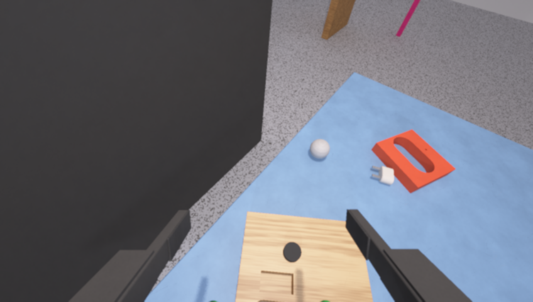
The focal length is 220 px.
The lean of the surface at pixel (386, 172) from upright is 89°.
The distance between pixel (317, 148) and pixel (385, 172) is 0.150 m.
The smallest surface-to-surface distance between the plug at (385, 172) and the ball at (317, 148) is 0.097 m.
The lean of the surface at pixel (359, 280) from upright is 90°.
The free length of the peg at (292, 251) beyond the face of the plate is 0.008 m.
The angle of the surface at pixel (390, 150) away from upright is 90°.
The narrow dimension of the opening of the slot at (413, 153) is 0.049 m.
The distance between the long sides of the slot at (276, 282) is 0.023 m.
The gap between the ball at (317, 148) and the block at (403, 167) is 0.112 m.
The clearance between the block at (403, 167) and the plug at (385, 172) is 0.005 m.
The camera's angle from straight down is 37°.
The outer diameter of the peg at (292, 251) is 0.024 m.
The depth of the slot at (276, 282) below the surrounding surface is 0.017 m.
